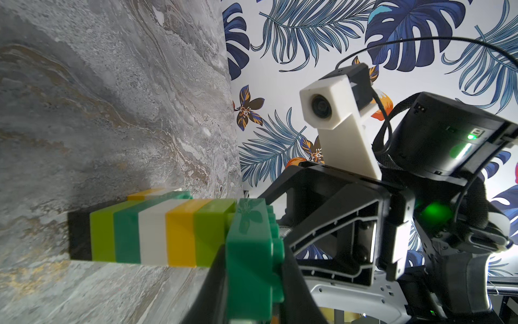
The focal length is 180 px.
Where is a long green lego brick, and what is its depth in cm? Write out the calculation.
Pixel: (254, 245)
Opposite edges: (225, 259), (283, 259)
Size in the image = 283 - 225 = 58 px
True size ≈ 2.4 cm
Depth = focal length * true size / size in the image = 180 * 2.4 / 58 = 7.4 cm
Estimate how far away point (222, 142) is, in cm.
42.1
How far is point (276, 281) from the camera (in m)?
0.072
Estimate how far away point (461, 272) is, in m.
0.234
